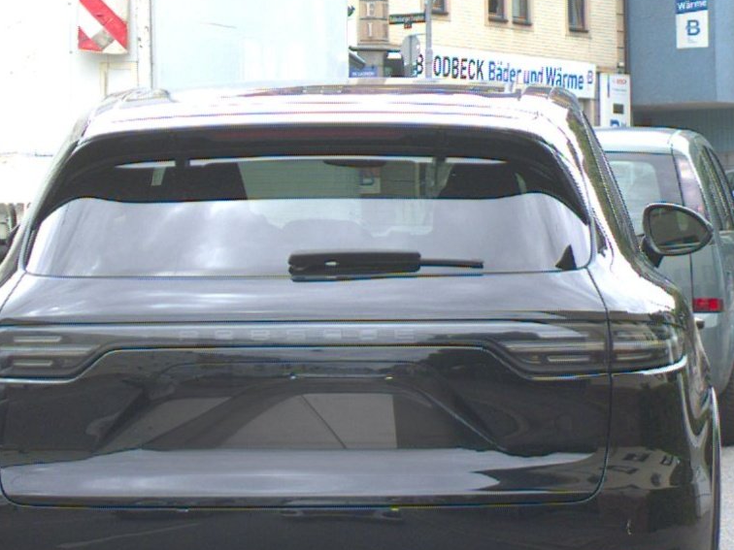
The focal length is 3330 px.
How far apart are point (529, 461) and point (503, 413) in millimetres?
137

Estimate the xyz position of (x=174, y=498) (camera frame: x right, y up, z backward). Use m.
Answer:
(-0.43, -0.49, -7.42)

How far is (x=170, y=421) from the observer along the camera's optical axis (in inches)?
292

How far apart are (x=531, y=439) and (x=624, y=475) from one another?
0.73ft

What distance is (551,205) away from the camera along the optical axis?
752cm

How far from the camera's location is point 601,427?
743cm

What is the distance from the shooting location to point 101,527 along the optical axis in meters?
7.48

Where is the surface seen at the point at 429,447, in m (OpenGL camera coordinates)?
(0.14, -0.37, -7.25)

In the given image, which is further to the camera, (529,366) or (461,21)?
(461,21)

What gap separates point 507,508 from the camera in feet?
24.5

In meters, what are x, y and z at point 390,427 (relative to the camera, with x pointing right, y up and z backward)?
(0.05, -0.33, -7.30)

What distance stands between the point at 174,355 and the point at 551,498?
0.90m

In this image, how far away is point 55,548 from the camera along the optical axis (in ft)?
24.2

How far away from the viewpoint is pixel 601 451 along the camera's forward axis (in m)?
7.42

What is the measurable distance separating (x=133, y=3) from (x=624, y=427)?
9.24 metres

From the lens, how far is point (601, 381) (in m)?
7.47

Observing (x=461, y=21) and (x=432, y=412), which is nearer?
(x=432, y=412)

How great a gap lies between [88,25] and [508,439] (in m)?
9.37

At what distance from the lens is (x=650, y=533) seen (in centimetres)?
739

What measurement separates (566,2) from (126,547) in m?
66.9
